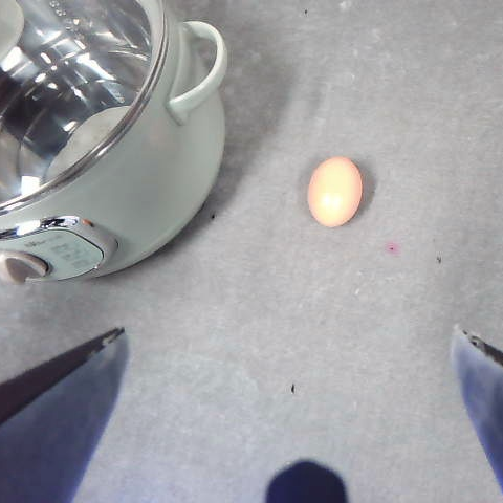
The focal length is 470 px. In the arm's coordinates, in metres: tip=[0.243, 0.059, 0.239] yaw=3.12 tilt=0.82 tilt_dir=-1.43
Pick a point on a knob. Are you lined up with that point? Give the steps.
Knob: pixel (14, 266)
Going straight down, the gripper lands at: (352, 420)
Offset right in the picture ≈ -0.221 m
Offset up in the picture ≈ 0.092 m
Picture right, in the arm's axes = (cos(yaw), sin(yaw)) = (cos(3.12), sin(3.12)) = (-1.000, 0.022)
Picture up, in the arm's axes = (-sin(yaw), cos(yaw)) = (-0.022, -1.000)
Move = offset right × picture right + offset up × picture up = -0.221 × (-1.000, 0.022) + 0.092 × (-0.022, -1.000) = (0.219, -0.097) m
New position = tip + move = (0.243, 0.059) + (0.219, -0.097) = (0.462, -0.038) m
Length of the move = √(0.219² + (-0.097)²) = 0.240 m
Lined up (within 0.02 m)? 0.240 ≥ 0.02, so no
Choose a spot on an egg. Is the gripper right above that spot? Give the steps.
Egg: pixel (335, 186)
Going straight down, the gripper lands at: (352, 420)
Offset right in the picture ≈ -0.003 m
Offset up in the picture ≈ 0.166 m
Picture right, in the arm's axes = (cos(yaw), sin(yaw)) = (cos(3.12), sin(3.12)) = (-1.000, 0.022)
Picture up, in the arm's axes = (-sin(yaw), cos(yaw)) = (-0.022, -1.000)
Move = offset right × picture right + offset up × picture up = -0.003 × (-1.000, 0.022) + 0.166 × (-0.022, -1.000) = (-0.001, -0.166) m
New position = tip + move = (0.243, 0.059) + (-0.001, -0.166) = (0.242, -0.107) m
Length of the move = √((-0.001)² + (-0.166)²) = 0.166 m
Lined up (within 0.02 m)? 0.166 ≥ 0.02, so no
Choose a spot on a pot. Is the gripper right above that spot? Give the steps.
Pot: pixel (90, 130)
Going straight down, the gripper lands at: (352, 420)
Offset right in the picture ≈ -0.236 m
Offset up in the picture ≈ 0.259 m
Picture right, in the arm's axes = (cos(yaw), sin(yaw)) = (cos(3.12), sin(3.12)) = (-1.000, 0.022)
Picture up, in the arm's axes = (-sin(yaw), cos(yaw)) = (-0.022, -1.000)
Move = offset right × picture right + offset up × picture up = -0.236 × (-1.000, 0.022) + 0.259 × (-0.022, -1.000) = (0.230, -0.264) m
New position = tip + move = (0.243, 0.059) + (0.230, -0.264) = (0.473, -0.205) m
Length of the move = √(0.230² + (-0.264)²) = 0.350 m
Lined up (within 0.02 m)? 0.350 ≥ 0.02, so no
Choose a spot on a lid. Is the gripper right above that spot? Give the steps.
Lid: pixel (58, 73)
Going straight down, the gripper lands at: (352, 420)
Offset right in the picture ≈ -0.240 m
Offset up in the picture ≈ 0.280 m
Picture right, in the arm's axes = (cos(yaw), sin(yaw)) = (cos(3.12), sin(3.12)) = (-1.000, 0.022)
Picture up, in the arm's axes = (-sin(yaw), cos(yaw)) = (-0.022, -1.000)
Move = offset right × picture right + offset up × picture up = -0.240 × (-1.000, 0.022) + 0.280 × (-0.022, -1.000) = (0.234, -0.285) m
New position = tip + move = (0.243, 0.059) + (0.234, -0.285) = (0.477, -0.226) m
Length of the move = √(0.234² + (-0.285)²) = 0.369 m
Lined up (within 0.02 m)? 0.369 ≥ 0.02, so no
